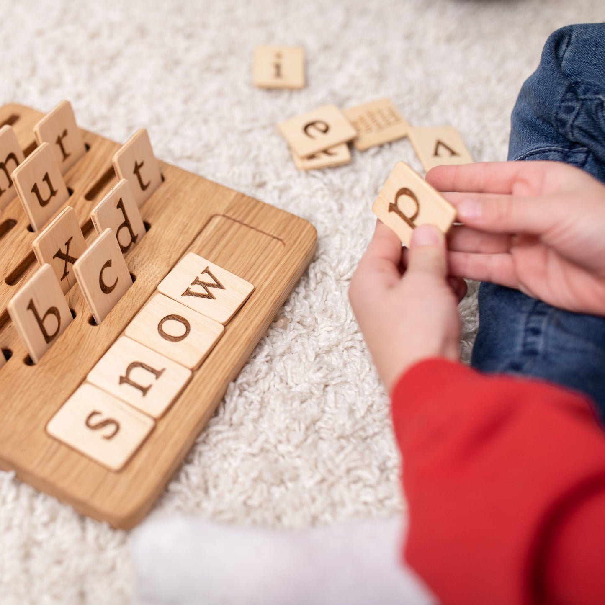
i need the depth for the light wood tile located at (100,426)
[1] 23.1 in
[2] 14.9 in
[2]
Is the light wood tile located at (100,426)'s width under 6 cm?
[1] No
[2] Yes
[2]
